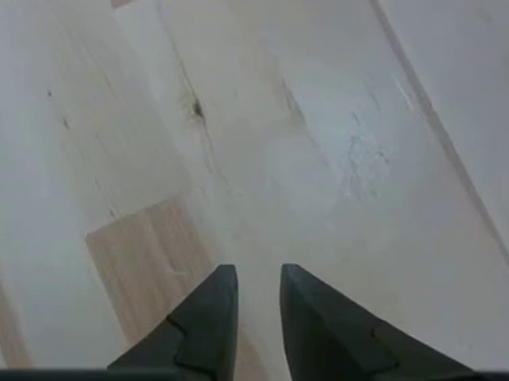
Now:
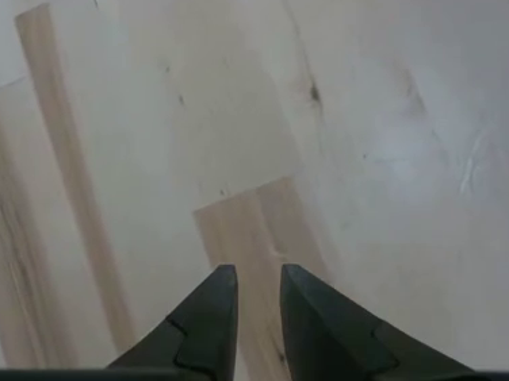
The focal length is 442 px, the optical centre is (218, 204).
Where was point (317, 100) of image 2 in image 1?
[200, 115]
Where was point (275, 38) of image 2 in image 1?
[155, 56]
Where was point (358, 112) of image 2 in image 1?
[240, 126]
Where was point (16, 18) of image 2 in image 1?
out of view
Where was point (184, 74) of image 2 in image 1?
[66, 97]
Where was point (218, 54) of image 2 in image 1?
[99, 75]
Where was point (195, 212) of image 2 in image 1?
[87, 236]
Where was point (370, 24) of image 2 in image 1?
[246, 39]
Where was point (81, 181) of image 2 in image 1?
out of view
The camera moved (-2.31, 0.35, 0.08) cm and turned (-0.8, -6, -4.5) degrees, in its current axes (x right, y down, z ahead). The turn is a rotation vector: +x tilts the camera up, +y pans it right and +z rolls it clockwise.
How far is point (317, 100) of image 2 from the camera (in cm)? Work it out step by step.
In image 1: (200, 115)
Lens distortion: small
Corrected for the turn = (200, 115) rotated by (0.8, 6, 4.5) degrees = (254, 109)
Shift in x = 254 - 317 = -63 px
Pixels from centre = 254 - 218 = 36 px
Depth = (focal length * move right - pixels from centre * move ahead) / shift = (442 * (-2.31) - 36 * 0.08) / (-63) = (-1021.02 - 2.88) / (-63) = -1023.9 / (-63) = 16.3 cm
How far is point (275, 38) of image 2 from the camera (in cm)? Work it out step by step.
In image 1: (155, 56)
Lens distortion: small
Corrected for the turn = (155, 56) rotated by (0.8, 6, 4.5) degrees = (213, 48)
Shift in x = 213 - 275 = -62 px
Pixels from centre = 213 - 218 = -5 px
Depth = (focal length * move right - pixels from centre * move ahead) / shift = (442 * (-2.31) - (-5) * 0.08) / (-62) = (-1021.02 - (-0.4)) / (-62) = -1020.62 / (-62) = 16.5 cm
